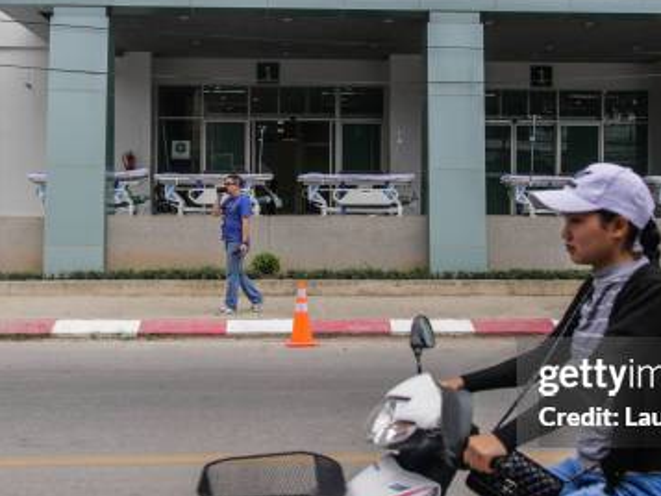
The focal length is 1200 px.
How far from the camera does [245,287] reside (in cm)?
1682

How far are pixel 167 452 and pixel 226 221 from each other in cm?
866

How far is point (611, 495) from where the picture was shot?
10.9ft

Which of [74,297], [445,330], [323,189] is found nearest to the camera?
[445,330]

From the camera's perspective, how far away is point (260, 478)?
132 inches

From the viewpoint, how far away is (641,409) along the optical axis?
3.28 metres

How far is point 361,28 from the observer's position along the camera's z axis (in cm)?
2368

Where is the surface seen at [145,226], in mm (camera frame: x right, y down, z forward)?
(-3265, -374, 21478)

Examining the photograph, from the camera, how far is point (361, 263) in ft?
71.3

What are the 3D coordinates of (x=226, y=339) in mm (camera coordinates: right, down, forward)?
(-1272, 1129, 14845)

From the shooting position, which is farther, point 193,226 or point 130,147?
point 130,147

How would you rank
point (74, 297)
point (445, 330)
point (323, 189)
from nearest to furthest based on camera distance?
point (445, 330) → point (74, 297) → point (323, 189)

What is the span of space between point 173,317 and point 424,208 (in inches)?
284

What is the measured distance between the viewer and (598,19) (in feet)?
71.3

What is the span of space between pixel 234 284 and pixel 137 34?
9650 millimetres

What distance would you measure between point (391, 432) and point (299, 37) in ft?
72.6

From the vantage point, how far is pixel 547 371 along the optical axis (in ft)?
11.3

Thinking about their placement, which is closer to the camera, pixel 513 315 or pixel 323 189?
pixel 513 315

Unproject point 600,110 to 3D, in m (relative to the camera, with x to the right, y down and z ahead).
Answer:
(6.41, -3.28, 28.11)

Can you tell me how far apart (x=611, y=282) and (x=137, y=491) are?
165 inches

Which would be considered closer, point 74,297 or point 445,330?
point 445,330

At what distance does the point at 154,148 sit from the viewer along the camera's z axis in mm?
27447

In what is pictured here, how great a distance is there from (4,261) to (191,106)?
757 cm
